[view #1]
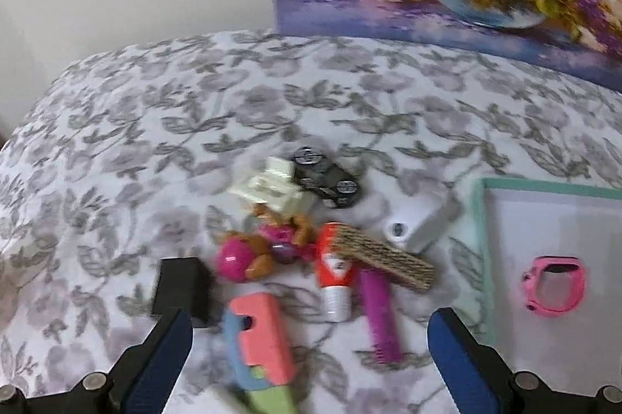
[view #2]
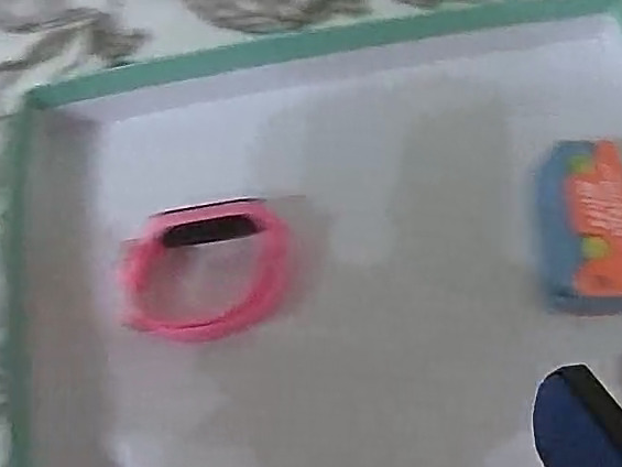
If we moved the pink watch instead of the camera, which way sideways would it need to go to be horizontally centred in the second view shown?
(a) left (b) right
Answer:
b
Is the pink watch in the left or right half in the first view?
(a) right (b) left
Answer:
a
